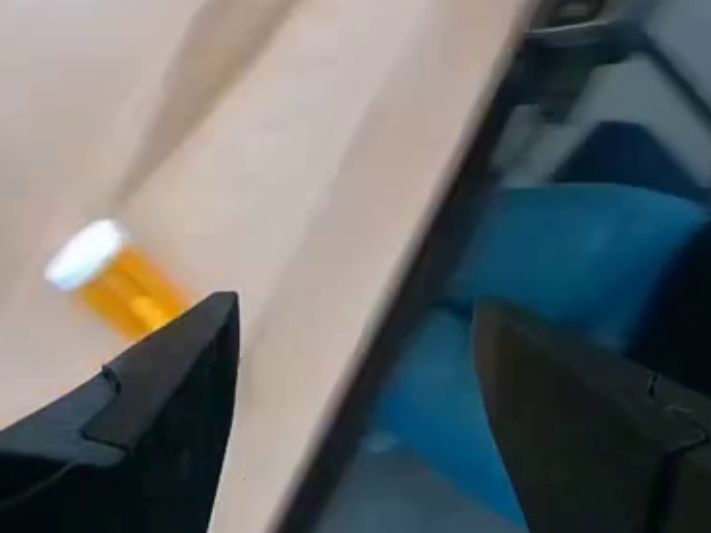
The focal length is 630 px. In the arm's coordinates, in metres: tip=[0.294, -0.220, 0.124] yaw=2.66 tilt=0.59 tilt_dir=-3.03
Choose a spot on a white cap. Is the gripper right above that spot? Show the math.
White cap: pixel (82, 259)
Spot straight below the gripper: (156, 258)
Error right in the picture ~ -0.026 m
Error up in the picture ~ 0.001 m
Picture right, in the arm's axes = (cos(yaw), sin(yaw)) = (cos(2.66), sin(2.66)) = (-0.886, 0.463)
Picture up, in the arm's axes = (-sin(yaw), cos(yaw)) = (-0.463, -0.886)
Move = error right * picture right + error up * picture up = -0.026 * (-0.886, 0.463) + 0.001 * (-0.463, -0.886) = (0.023, -0.013) m
Goal = tip + move = (0.294, -0.220) + (0.023, -0.013) = (0.317, -0.233) m
Length of the move = sqrt(0.023**2 + (-0.013)**2) = 0.026 m
Lined up (within 0.02 m)? 0.026 >= 0.02, so no
